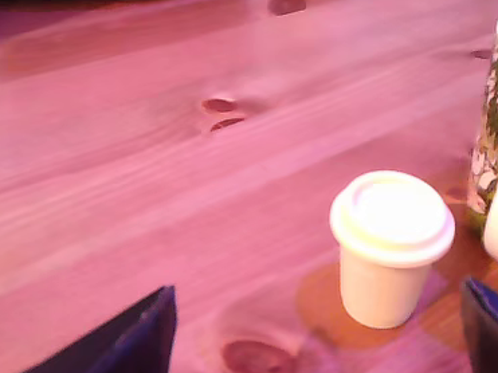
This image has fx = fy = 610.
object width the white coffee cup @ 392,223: 3.2 centimetres
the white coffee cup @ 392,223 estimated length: 4.8 centimetres
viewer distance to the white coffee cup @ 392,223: 17.6 centimetres
